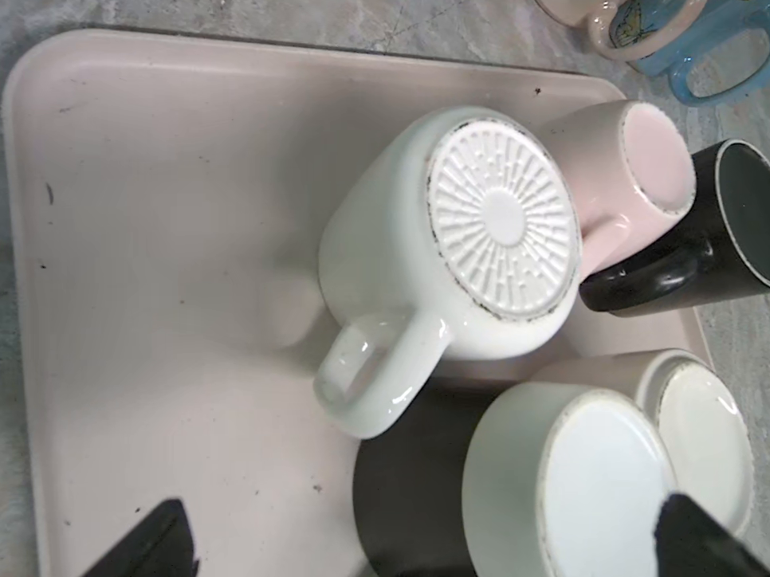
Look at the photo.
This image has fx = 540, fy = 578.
Input: Should someone who says the pink mug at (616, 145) appears left of the gripper in the wrist camera view be corrected?
Output: yes
Input: Which half of a mirrored copy of this photo contains the part of the tray at (190, 151), left or right?
Output: right
